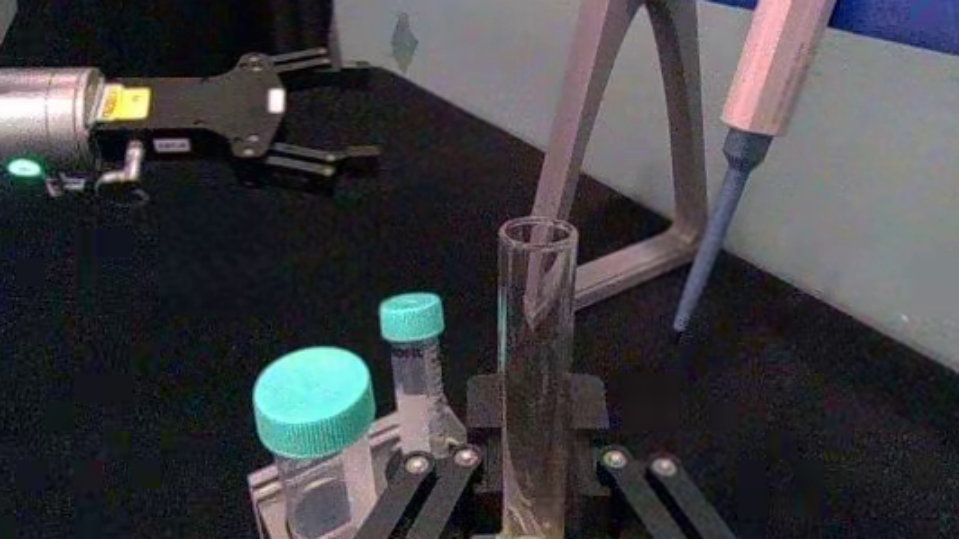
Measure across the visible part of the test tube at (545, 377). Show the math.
Physical span ≈ 1.4 cm
Edge pixels: (500, 377), (570, 377)
Apparent span = 570 - 500 = 70 px
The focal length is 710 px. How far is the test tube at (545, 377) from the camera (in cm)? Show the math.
Distance = focal length · physical span / apparent span = 710 · 1.4 / 70 = 14.2 cm
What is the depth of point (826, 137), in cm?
43.5
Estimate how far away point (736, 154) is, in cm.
29.0
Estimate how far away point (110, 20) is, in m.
0.905
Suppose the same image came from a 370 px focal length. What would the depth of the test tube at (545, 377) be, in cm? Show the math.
Distance = focal length · physical span / apparent span = 370 · 1.4 / 70 = 7.4 cm
